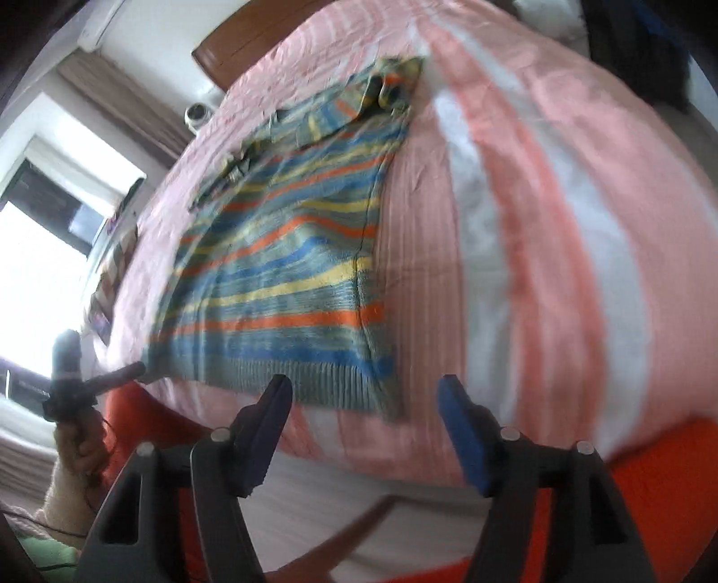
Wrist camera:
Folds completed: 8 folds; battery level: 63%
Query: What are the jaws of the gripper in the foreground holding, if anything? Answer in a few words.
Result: Nothing, they are empty
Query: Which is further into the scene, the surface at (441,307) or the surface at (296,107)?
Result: the surface at (296,107)
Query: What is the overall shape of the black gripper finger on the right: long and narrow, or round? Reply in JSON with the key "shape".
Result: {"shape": "long and narrow"}
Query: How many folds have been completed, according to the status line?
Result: The status line says 8 folds have been completed.
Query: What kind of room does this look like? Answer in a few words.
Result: A bedroom
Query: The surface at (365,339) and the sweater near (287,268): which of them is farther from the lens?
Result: the sweater near (287,268)
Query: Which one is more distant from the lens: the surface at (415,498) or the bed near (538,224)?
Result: the surface at (415,498)
